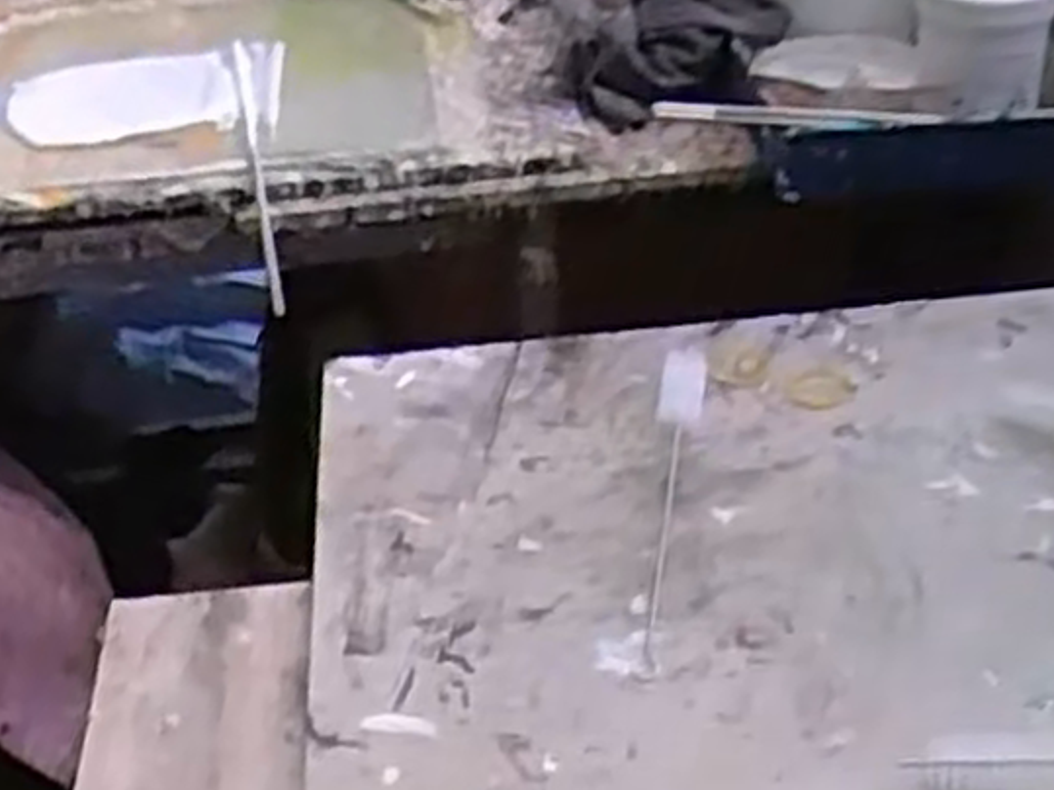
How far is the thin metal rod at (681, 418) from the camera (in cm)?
61.6
